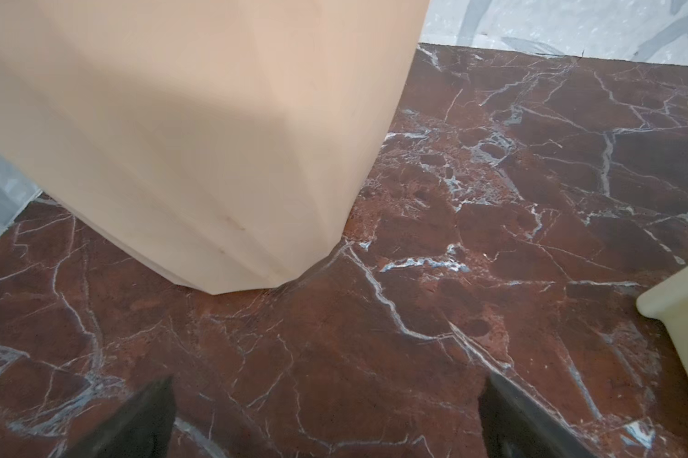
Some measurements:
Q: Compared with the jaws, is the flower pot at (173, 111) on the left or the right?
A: left
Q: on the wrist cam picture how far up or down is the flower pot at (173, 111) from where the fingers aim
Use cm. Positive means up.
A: 7.7
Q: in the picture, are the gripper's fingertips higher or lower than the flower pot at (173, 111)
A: lower
